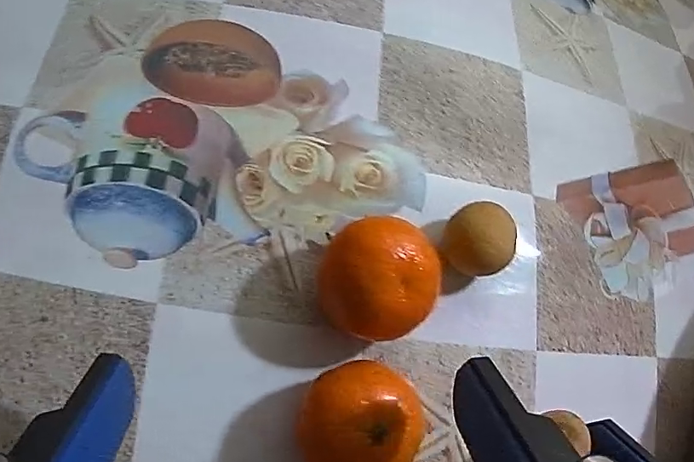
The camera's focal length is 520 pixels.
Input: Select the object that is smaller in real life: the orange seen at (381, 271) or the tan round fruit seen at (476, 240).
[A] the tan round fruit [B] the orange
Output: A
Input: Using the wrist camera's axes, express the position of the tan round fruit seen at (476, 240) relative to the orange seen at (381, 271) as left/right, up/down and forward/back distances.
[A] left 3.5 cm; up 0.7 cm; forward 2.0 cm [B] right 3.5 cm; up 0.7 cm; forward 2.0 cm
Output: B
